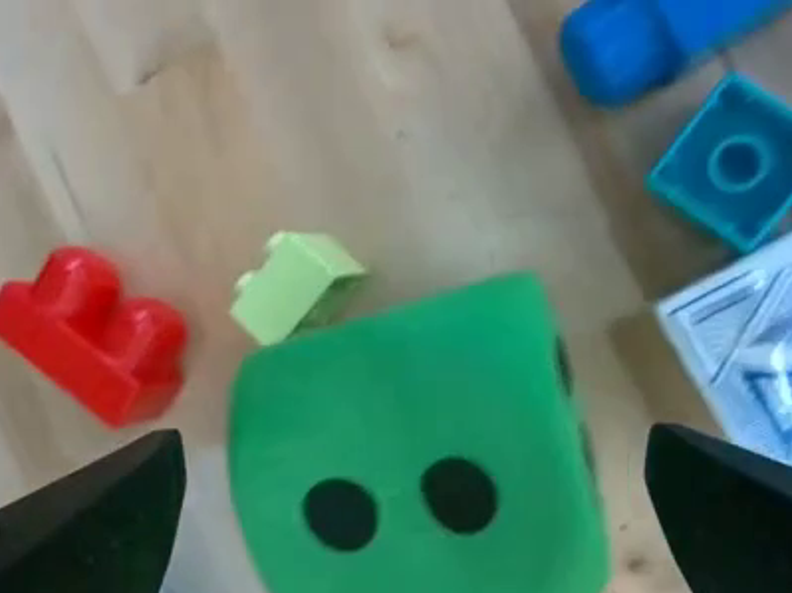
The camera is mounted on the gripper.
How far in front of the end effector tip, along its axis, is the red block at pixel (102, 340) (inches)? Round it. 4 in
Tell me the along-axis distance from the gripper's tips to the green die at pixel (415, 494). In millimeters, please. 22 mm
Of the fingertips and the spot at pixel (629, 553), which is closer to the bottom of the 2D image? The spot at pixel (629, 553)
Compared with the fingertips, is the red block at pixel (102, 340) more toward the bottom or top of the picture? Top
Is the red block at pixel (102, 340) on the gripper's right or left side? Left
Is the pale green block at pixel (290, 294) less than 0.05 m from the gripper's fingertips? No
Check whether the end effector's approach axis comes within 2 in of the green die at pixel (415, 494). Yes
